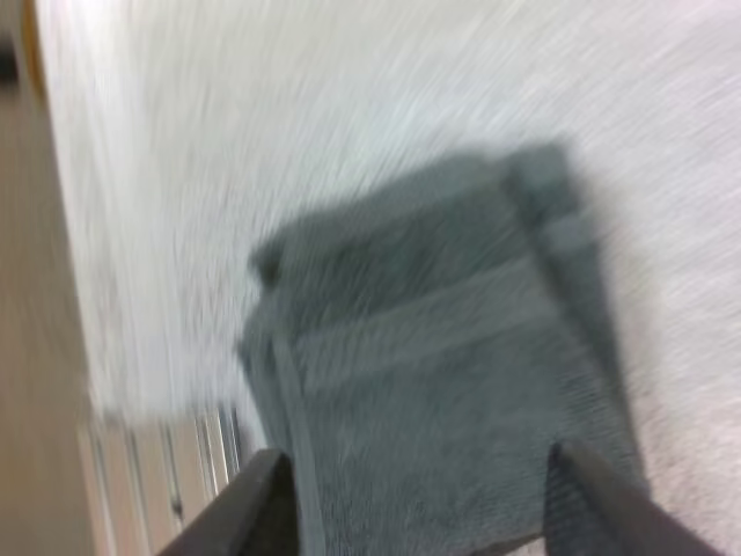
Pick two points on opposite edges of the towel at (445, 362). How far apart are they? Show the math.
True size ≈ 15.3 cm
Endpoints: (263, 420), (606, 311)
Size in the image = sqrt((606 - 263)^2 + (420 - 311)^2) = 360 px
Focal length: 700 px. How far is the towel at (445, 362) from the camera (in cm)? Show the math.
Depth = focal length * true size / size in the image = 700 * 15.3 / 360 = 29.8 cm
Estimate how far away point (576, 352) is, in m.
0.265
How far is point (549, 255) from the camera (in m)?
0.266
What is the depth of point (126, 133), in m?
0.312
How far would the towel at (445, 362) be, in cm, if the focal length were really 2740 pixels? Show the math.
Depth = focal length * true size / size in the image = 2740 * 15.3 / 360 = 116.5 cm
